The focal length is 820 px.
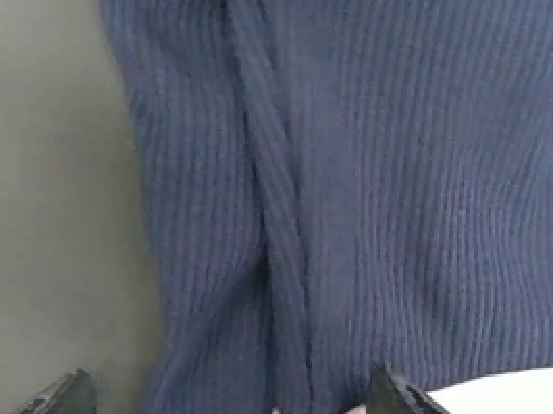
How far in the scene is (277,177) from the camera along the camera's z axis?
13.9cm

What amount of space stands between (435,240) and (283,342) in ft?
0.11

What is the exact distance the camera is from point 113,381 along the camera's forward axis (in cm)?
15.0

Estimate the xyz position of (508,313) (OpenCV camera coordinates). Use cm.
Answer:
(4.4, 2.0, 15.6)

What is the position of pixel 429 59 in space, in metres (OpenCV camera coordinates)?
(0.026, -0.025, 0.144)

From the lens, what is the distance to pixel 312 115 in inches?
5.50

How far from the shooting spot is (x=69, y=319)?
5.73 inches

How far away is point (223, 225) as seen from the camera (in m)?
0.14

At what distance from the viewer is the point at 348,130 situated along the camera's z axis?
144mm

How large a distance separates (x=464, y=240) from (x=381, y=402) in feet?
0.12

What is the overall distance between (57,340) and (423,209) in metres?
0.07

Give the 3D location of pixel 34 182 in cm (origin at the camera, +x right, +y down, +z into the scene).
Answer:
(-4.2, -0.4, 14.0)

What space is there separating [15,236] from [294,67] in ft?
0.18

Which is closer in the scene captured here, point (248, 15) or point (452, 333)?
point (248, 15)

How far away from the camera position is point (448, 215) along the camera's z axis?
15.1 cm

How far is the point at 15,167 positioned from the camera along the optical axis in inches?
5.48

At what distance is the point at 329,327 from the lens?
145 millimetres

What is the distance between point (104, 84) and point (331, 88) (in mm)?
39

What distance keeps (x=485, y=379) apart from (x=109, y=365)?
7.2cm
